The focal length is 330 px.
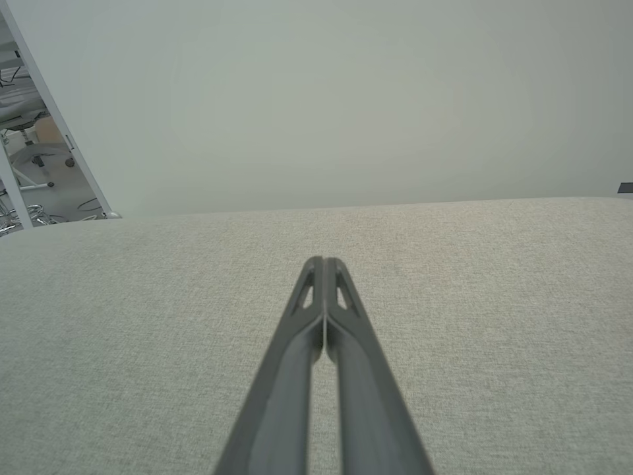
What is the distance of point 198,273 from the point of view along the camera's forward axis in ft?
1.142

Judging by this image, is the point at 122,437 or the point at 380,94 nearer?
the point at 122,437

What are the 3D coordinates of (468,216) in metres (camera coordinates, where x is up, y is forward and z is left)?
(0.025, 0.394, -0.184)

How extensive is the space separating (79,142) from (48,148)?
2245 mm

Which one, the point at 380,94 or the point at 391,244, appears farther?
the point at 380,94

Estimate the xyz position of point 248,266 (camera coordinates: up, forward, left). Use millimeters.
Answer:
(-31, 348, 73)

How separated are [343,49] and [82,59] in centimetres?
53.9

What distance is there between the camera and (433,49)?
0.501 m

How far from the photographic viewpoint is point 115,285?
0.348 meters

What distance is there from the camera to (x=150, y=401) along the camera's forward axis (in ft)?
0.749

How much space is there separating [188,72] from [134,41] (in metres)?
0.116

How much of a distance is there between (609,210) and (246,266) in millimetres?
429

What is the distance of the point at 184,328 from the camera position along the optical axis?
0.919ft

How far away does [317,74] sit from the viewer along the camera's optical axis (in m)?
0.560

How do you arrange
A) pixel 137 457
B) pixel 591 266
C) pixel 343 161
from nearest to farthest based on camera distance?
pixel 137 457
pixel 591 266
pixel 343 161

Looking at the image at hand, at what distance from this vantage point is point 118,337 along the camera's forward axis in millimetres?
283

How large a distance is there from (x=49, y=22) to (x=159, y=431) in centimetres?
81.1

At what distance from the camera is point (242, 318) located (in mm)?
282

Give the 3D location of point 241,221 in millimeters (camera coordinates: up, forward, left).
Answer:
(21, 453, 106)

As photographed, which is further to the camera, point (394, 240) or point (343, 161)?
point (343, 161)

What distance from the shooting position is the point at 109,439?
8.25 inches

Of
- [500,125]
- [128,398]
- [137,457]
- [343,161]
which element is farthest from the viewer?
[343,161]

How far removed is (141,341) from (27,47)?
776 millimetres
